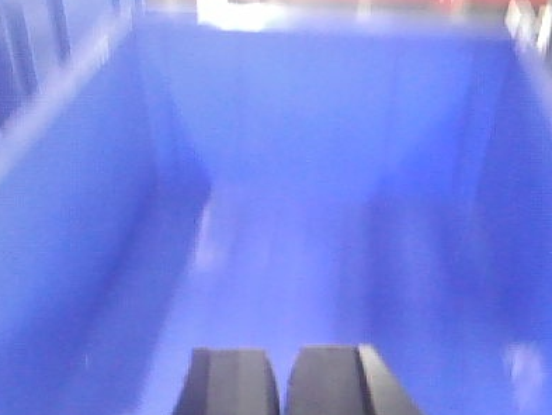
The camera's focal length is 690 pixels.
Measured from the camera, the spot at pixel (x=370, y=24) is 24 inches away.
Measured point to point, the spot at pixel (x=472, y=159) and the spot at pixel (x=370, y=24) are 6 inches apart.
The spot at pixel (x=134, y=162) sits 24 inches from the camera.
